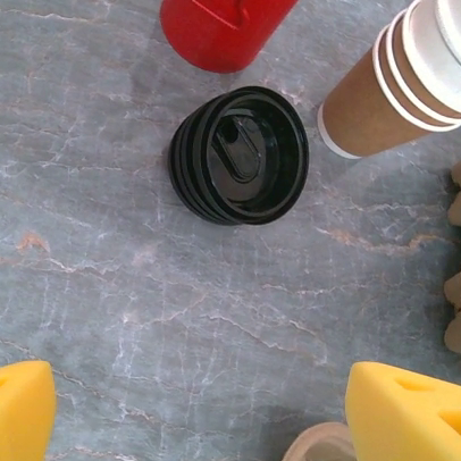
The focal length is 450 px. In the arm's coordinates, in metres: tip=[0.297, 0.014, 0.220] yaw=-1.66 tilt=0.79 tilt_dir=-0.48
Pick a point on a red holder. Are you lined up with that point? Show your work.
Red holder: pixel (228, 1)
Spot straight below the gripper: (86, 354)
Offset right in the picture ≈ 0.069 m
Offset up in the picture ≈ 0.221 m
Picture right, in the arm's axes = (cos(yaw), sin(yaw)) = (cos(-1.66), sin(-1.66)) = (-0.089, -0.996)
Picture up, in the arm's axes = (-sin(yaw), cos(yaw)) = (0.996, -0.089)
Move = offset right × picture right + offset up × picture up = 0.069 × (-0.089, -0.996) + 0.221 × (0.996, -0.089) = (0.214, -0.088) m
New position = tip + move = (0.297, 0.014) + (0.214, -0.088) = (0.511, -0.074) m
Distance to move = √(0.214² + (-0.088)²) = 0.231 m
Lined up (within 0.02 m)? 0.231 ≥ 0.02, so no
